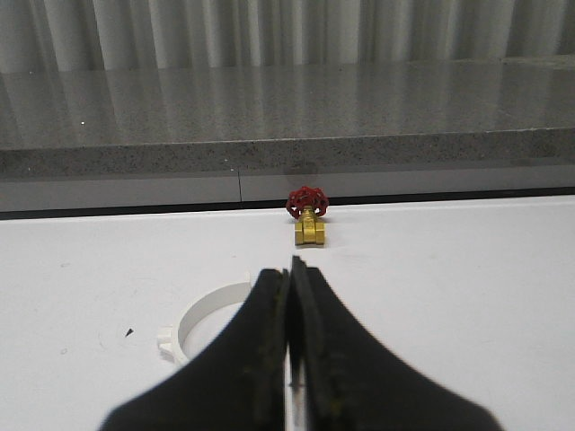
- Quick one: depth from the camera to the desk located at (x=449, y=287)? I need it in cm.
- Around 42.5 cm.
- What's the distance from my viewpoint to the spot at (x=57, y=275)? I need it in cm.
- Around 47.0 cm.
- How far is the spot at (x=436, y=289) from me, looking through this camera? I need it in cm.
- Around 42.4 cm.
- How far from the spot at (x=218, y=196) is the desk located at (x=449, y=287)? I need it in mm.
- Around 311 mm.
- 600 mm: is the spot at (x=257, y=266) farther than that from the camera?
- No.
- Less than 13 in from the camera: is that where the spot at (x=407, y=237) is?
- No.
